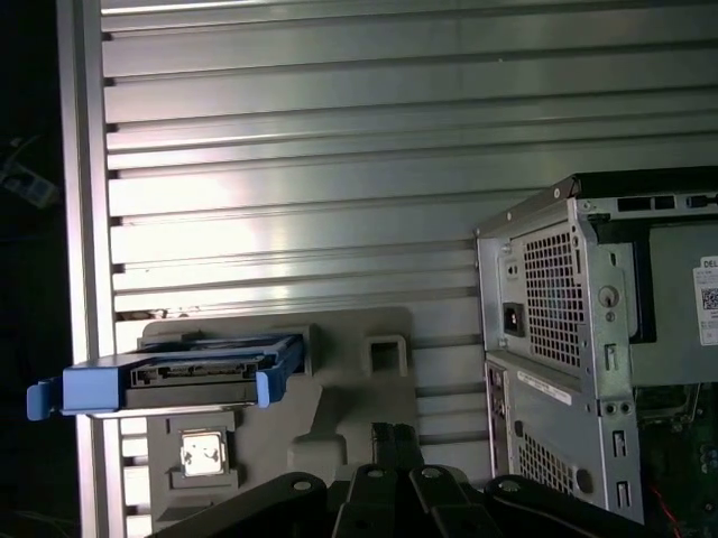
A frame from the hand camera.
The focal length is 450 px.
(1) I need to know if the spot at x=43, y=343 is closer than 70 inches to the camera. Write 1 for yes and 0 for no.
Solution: 1
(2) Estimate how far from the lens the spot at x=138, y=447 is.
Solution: About 14.2 inches.
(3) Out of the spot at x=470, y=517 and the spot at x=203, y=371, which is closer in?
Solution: The spot at x=470, y=517 is nearer.
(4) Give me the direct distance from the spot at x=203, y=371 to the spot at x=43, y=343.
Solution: I'd say 48.4 inches.
